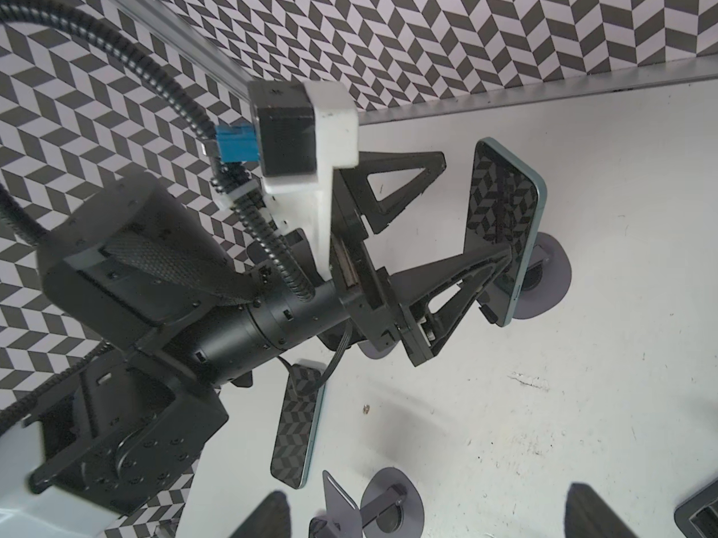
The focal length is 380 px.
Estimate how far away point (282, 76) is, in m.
0.62
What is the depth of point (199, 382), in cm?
23.2
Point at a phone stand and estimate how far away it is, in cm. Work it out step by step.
Position in the image: (388, 518)
Edges: (325, 525), (423, 520)
Apparent size = √((423 - 325)² + (525 - 520)²) = 98 px
Real size ≈ 10.0 cm
Distance = focal length · real size / apparent size = 380 · 10.0 / 98 = 38.8 cm
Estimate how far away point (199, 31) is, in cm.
58.0
